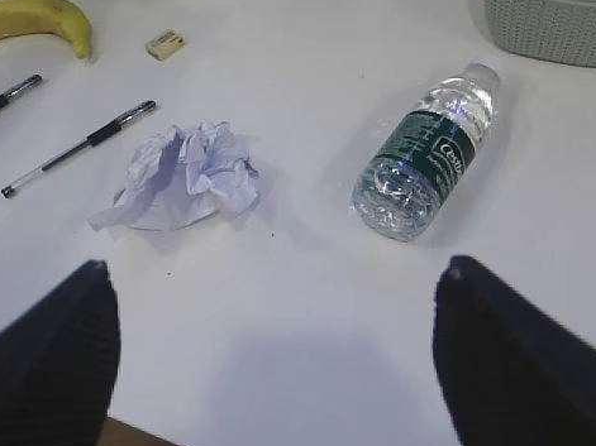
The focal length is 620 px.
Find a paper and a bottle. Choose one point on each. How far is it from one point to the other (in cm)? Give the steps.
Paper: at (187, 174), depth ≈ 43.3 cm
Bottle: at (406, 182), depth ≈ 42.5 cm
Offset across the image ≈ 15.1 cm
Depth offset = 43.3 − 42.5 = 0.8 cm
Distance = √(offset across the image² + depth offset²) = √(15.1² + 0.8²) = 15.1 cm
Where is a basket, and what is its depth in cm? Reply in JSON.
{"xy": [547, 5], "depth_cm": 49.7}
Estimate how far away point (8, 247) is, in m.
0.503
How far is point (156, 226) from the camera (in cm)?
49.2
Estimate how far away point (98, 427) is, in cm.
10.7
